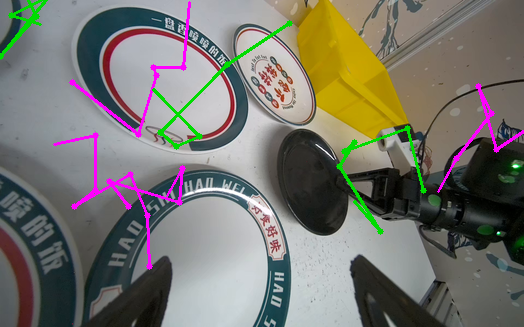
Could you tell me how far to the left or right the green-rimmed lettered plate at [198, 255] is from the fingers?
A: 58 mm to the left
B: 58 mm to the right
A

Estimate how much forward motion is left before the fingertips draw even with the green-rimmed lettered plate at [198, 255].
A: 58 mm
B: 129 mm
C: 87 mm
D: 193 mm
A

